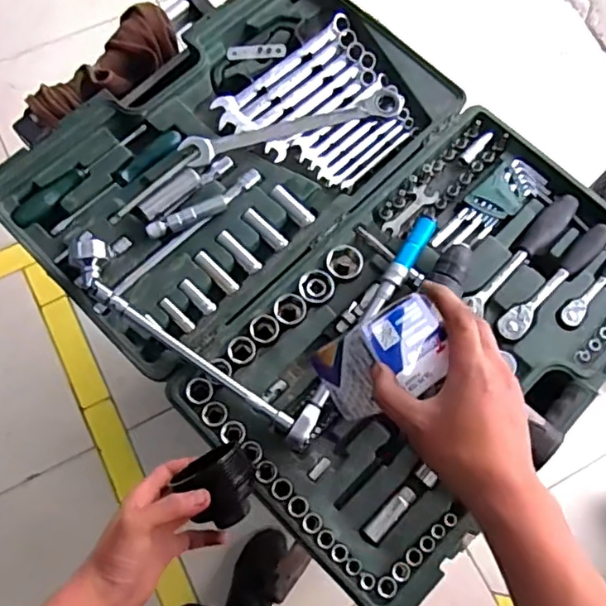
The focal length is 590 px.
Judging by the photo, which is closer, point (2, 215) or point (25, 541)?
point (2, 215)

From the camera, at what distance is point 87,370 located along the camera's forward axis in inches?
60.90

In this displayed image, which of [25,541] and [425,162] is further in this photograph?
[25,541]

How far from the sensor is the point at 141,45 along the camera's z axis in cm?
84.1

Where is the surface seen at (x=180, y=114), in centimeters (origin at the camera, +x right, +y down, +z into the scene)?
(-15.8, -24.4, 76.9)

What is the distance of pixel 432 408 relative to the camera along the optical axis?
0.43 m

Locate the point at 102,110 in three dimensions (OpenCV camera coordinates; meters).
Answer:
(-0.256, -0.245, 0.757)

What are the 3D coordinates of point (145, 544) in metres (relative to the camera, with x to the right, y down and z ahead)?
(-0.130, 0.199, 0.490)

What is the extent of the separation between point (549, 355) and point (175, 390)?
1.358 ft

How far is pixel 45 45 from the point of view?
1.77 metres

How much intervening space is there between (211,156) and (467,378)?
17.85 inches

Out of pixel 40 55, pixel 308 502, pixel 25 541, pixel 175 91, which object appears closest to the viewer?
pixel 308 502

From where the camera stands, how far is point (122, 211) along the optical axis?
718 mm

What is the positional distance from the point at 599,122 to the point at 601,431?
2.945 feet

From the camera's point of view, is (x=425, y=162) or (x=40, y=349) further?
(x=40, y=349)

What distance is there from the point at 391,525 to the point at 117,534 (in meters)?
0.28

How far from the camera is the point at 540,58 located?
184.6cm

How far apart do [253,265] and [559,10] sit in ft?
5.68

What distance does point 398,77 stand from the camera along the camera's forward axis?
79.5 cm

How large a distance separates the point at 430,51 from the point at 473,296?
4.424 ft

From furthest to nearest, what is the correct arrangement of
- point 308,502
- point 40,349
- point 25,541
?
point 40,349, point 25,541, point 308,502

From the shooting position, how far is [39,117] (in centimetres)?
81.3

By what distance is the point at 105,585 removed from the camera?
0.47 meters
